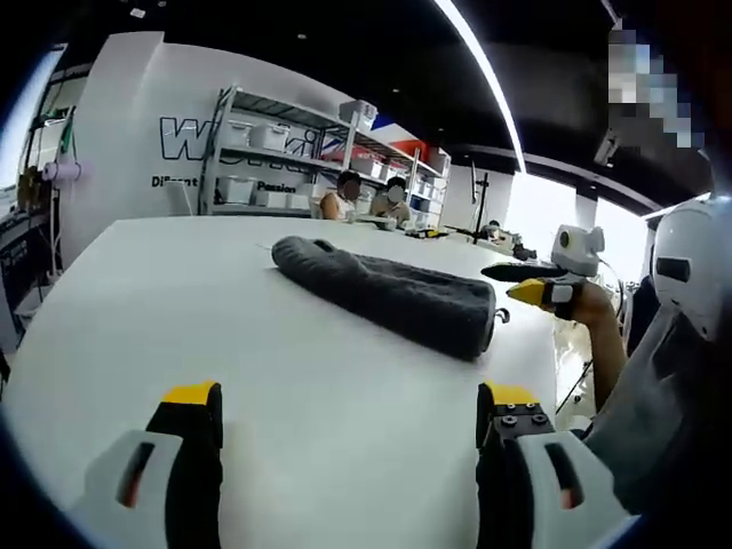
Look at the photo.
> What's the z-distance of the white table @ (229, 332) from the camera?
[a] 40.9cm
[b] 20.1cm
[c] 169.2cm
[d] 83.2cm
b
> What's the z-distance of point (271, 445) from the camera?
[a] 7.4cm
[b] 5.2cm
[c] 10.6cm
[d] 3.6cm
c
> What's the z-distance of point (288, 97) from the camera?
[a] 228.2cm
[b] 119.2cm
a
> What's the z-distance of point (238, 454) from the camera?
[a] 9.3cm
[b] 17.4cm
a
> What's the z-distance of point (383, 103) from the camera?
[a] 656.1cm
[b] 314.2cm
b
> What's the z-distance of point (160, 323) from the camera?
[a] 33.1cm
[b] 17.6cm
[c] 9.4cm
b
